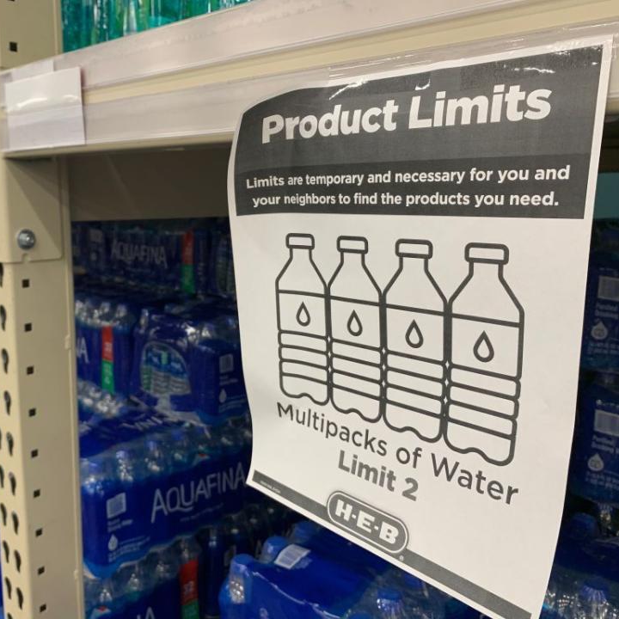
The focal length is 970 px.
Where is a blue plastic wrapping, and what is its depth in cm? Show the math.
Position in the image: (154, 484)
Edges: (83, 522), (247, 436)
Apparent span = sqrt((247 - 83)**2 + (522 - 436)**2) = 185 px
Physical span ~ 36.7 cm
Distance from the camera = focal length * physical span / apparent span = 970 * 36.7 / 185 = 192.4 cm
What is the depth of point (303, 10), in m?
0.96
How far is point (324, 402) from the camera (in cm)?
105.0
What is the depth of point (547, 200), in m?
0.87
